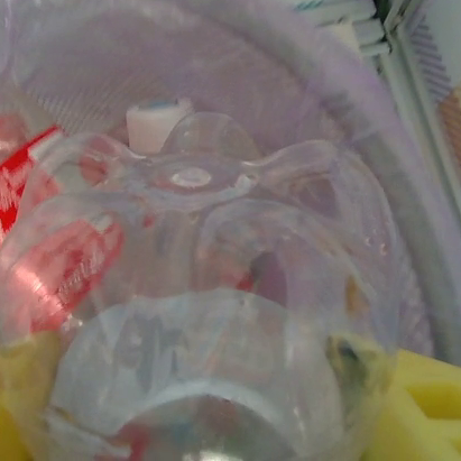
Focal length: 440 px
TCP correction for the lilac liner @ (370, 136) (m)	0.051 right; 0.032 up
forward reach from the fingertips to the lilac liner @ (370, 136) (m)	0.051
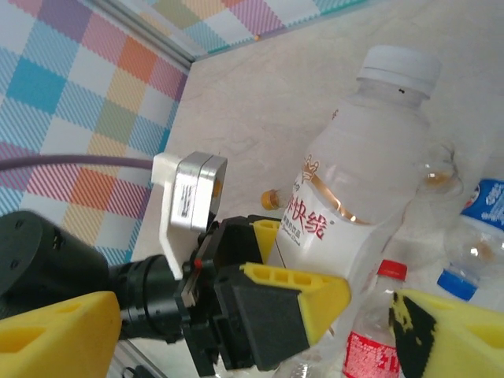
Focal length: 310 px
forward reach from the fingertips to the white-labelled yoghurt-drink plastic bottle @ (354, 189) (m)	0.081
